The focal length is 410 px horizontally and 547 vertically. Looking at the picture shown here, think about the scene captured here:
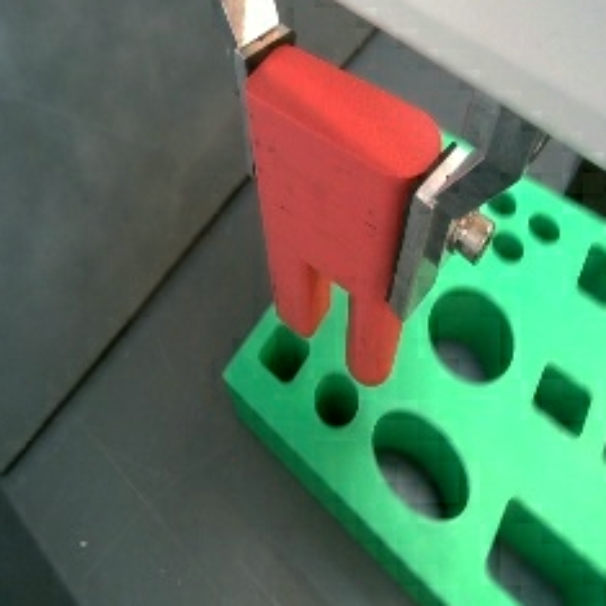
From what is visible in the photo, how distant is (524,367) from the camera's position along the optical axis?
0.791ft

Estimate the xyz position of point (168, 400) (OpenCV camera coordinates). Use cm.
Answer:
(-9.9, 5.4, 29.9)

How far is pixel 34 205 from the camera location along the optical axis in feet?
0.932

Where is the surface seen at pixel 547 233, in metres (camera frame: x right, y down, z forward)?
(0.182, -0.039, 0.296)

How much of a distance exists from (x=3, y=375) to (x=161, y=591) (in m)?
0.153

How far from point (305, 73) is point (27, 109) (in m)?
0.251

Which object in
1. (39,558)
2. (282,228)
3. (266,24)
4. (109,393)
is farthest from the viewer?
(109,393)

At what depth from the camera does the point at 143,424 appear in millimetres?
293

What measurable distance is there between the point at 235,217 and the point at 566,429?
0.933 ft

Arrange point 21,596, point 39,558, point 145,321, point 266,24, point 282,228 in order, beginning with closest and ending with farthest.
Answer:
point 266,24 → point 282,228 → point 21,596 → point 39,558 → point 145,321

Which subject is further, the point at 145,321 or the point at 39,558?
the point at 145,321

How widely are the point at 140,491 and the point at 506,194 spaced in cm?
31.0

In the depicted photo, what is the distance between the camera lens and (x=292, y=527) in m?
0.257

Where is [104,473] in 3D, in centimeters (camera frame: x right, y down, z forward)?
(-13.7, 8.8, 27.9)

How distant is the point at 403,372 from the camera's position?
0.244m

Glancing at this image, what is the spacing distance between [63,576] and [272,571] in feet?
0.432

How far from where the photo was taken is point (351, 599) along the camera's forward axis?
0.238 meters

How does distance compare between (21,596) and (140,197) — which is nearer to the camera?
(21,596)

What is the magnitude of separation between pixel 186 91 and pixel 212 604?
300mm

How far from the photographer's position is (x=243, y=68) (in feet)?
0.435

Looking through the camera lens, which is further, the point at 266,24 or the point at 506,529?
the point at 506,529

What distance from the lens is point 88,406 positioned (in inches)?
11.86

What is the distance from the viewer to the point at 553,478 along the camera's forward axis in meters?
0.214
